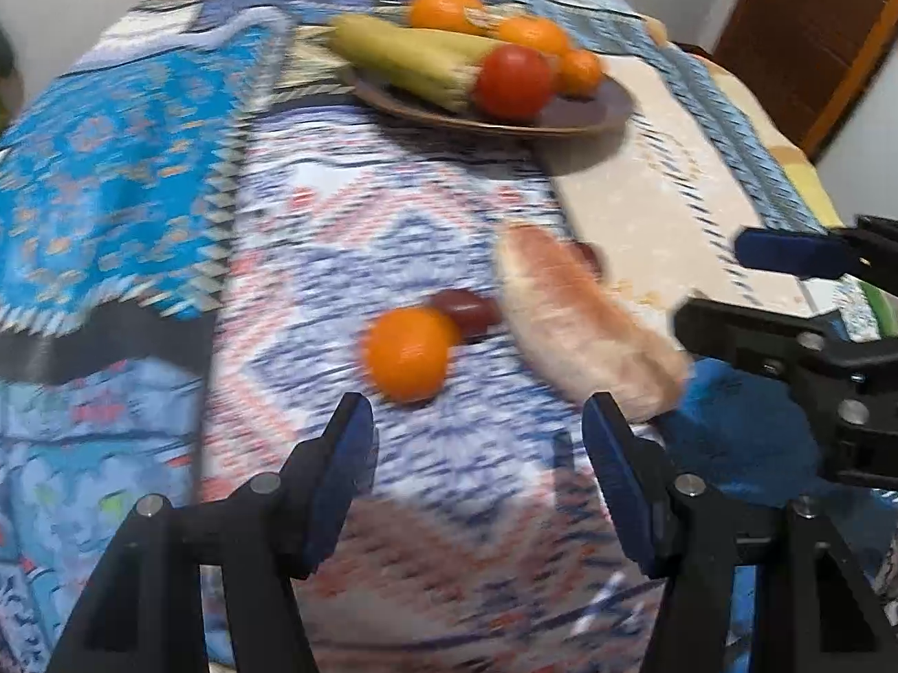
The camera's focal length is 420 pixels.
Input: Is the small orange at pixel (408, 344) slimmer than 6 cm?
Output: Yes.
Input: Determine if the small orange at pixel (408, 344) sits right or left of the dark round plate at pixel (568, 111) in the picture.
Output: Left.
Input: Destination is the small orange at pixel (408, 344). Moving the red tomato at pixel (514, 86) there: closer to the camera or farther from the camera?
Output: Closer.
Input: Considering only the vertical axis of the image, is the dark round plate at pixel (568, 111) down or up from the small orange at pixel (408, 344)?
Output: Up.
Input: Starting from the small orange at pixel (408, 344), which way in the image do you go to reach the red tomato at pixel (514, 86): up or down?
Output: Up.
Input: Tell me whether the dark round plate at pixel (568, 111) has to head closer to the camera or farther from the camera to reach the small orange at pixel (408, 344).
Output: Closer.
